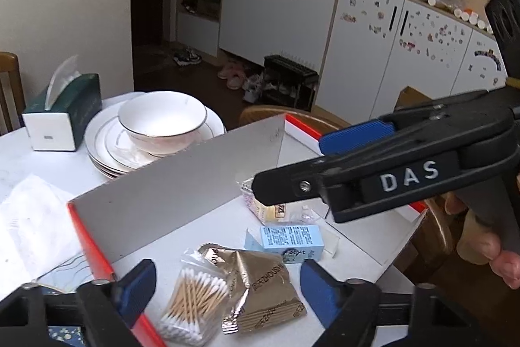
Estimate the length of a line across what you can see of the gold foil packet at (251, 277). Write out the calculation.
Physical size ≈ 7.6 cm
Opposite edges: (243, 250), (266, 327)
Size in pixels = √((266 - 243)² + (327 - 250)²) = 80 px
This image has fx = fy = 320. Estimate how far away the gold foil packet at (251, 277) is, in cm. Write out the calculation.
Distance from the camera = focal length × physical size / size in pixels = 320 × 7.6 / 80 = 30.4 cm
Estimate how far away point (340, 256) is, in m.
0.371
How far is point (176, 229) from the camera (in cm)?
38.1
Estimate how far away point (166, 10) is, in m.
2.766
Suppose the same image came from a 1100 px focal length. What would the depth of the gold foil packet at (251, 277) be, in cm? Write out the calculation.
Distance from the camera = focal length × physical size / size in pixels = 1100 × 7.6 / 80 = 104.5 cm
